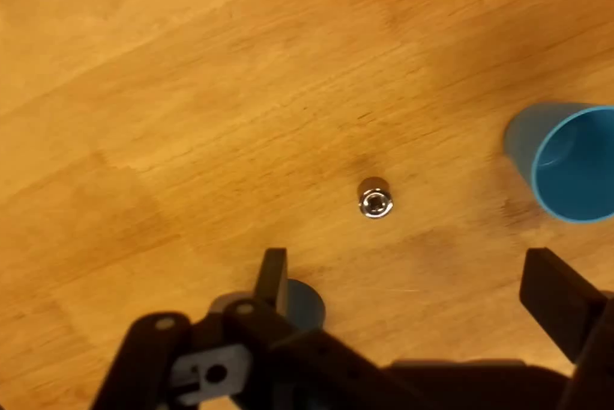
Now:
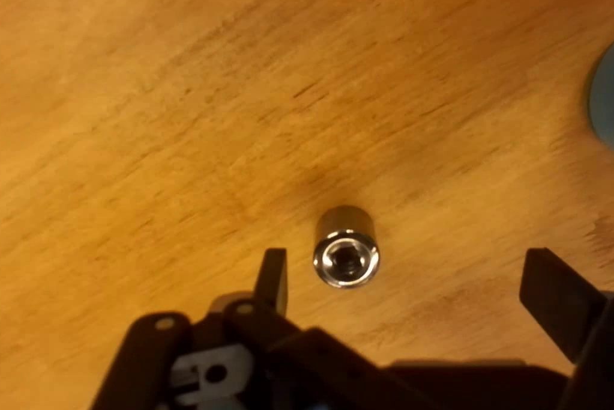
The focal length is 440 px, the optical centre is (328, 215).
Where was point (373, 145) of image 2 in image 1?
[394, 147]
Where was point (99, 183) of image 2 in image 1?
[248, 149]
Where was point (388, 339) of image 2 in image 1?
[388, 254]
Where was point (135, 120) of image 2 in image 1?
[274, 119]
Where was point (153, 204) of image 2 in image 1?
[274, 164]
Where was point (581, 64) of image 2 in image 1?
[504, 120]
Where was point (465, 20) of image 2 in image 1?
[449, 92]
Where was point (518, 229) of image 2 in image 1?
[464, 200]
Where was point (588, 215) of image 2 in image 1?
[501, 197]
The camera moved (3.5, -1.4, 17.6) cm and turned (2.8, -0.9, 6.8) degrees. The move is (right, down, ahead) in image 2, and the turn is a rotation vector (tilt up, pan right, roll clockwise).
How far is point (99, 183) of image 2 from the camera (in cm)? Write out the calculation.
In image 1: (248, 149)
Lens distortion: small
Without the rotation = (248, 149) rotated by (-2.8, 0.9, -6.8) degrees = (250, 180)
Disparity in x = 250 - 99 = 151 px
Pixels from centre = 250 - 328 = -78 px
Depth = (focal length * move right - pixels from centre * move ahead) / disparity = (440 * 3.5 - (-78) * 17.6) / 151 = (1540 - (-1372.8)) / 151 = 2912.8 / 151 = 19.3 cm
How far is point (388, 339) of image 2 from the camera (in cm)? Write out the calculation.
In image 1: (388, 254)
Lens distortion: small
Without the rotation = (388, 254) rotated by (-2.8, 0.9, -6.8) degrees = (401, 268)
Disparity in y = 268 - 339 = -71 px
Pixels from centre = 268 - 215 = 53 px
Depth = (focal length * move down - pixels from centre * move ahead) / disparity = (440 * (-1.4) - 53 * 17.6) / (-71) = (-616 - 932.8) / (-71) = -1548.8 / (-71) = 21.8 cm
